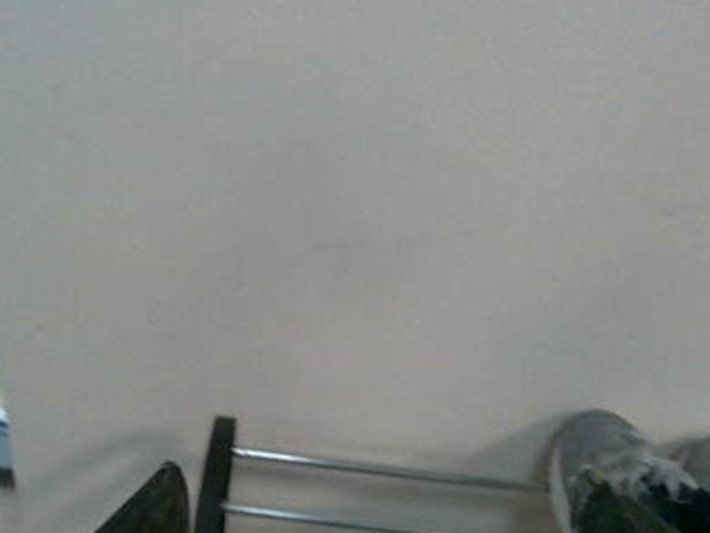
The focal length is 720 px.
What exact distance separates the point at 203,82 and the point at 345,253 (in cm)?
15.3

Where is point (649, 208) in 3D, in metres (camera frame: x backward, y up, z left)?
(-0.520, 0.039, -0.204)

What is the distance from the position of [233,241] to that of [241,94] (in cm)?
10.4

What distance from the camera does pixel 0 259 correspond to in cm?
51.2

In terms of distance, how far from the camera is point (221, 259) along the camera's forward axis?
1.720 feet

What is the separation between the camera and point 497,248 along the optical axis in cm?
53.0

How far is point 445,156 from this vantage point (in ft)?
1.626

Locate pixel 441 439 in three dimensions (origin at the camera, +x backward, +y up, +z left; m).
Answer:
(-0.602, -0.146, -0.072)

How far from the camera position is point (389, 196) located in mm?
507

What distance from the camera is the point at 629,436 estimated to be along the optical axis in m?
0.551

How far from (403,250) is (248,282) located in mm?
116

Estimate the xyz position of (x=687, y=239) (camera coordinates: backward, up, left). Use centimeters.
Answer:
(-53.3, 1.8, -23.6)

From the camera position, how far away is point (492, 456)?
0.614 meters

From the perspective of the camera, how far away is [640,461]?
0.518 meters

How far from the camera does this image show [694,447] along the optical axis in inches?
23.97
